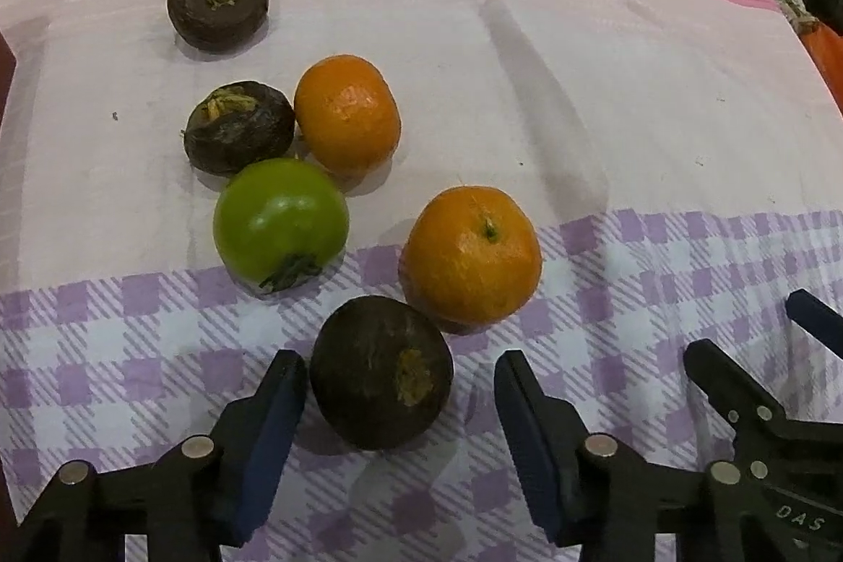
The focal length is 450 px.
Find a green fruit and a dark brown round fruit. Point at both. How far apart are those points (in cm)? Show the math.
Green fruit: pixel (282, 216), depth ≈ 10.5 cm
Dark brown round fruit: pixel (383, 362), depth ≈ 10.4 cm
Gap across the image ≈ 4.3 cm
Depth gap = 10.5 - 10.4 = 0.1 cm
Total distance = √(gap across the image² + depth gap²) = √(4.3² + 0.1²) = 4.3 cm
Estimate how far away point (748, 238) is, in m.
0.187
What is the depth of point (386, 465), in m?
0.119
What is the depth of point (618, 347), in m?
0.143
